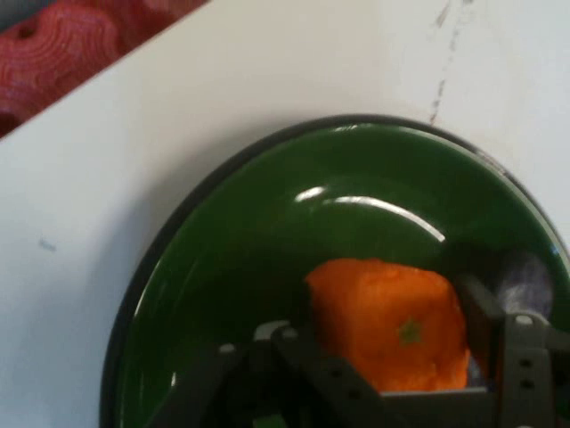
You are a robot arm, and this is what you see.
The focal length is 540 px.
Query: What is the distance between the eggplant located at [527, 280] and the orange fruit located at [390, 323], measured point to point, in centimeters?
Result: Somewhere around 10.7 cm.
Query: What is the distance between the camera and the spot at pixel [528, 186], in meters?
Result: The spot at pixel [528, 186] sits about 0.300 m away.
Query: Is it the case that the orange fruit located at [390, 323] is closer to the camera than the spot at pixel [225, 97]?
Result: Yep
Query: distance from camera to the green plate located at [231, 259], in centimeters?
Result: It's 22.2 cm away.
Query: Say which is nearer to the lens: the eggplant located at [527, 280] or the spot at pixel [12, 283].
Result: Should be the spot at pixel [12, 283].
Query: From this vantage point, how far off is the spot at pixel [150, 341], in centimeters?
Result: 19.5 cm or so.
